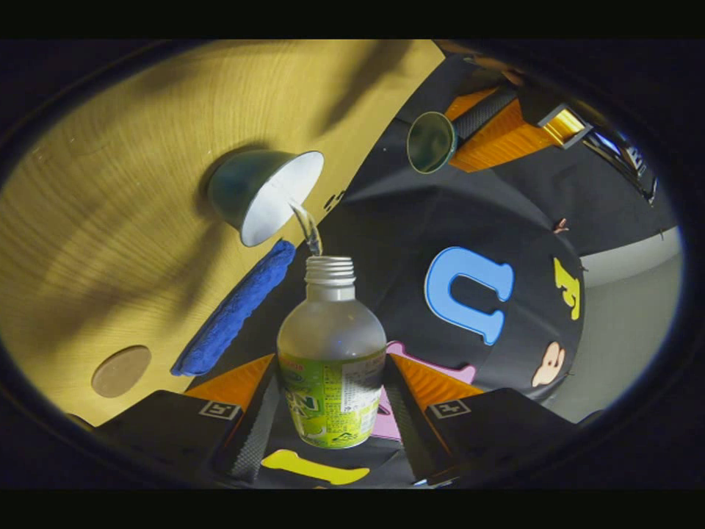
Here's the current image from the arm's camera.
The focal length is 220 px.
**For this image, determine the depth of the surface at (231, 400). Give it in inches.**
Approximately 3 inches

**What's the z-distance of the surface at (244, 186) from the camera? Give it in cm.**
Approximately 11 centimeters

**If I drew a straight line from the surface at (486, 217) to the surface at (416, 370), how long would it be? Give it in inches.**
Approximately 26 inches

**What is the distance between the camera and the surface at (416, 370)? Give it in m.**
Approximately 0.11 meters

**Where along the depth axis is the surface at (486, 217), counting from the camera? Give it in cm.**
Approximately 58 centimeters

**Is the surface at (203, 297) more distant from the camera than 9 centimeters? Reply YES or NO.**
YES

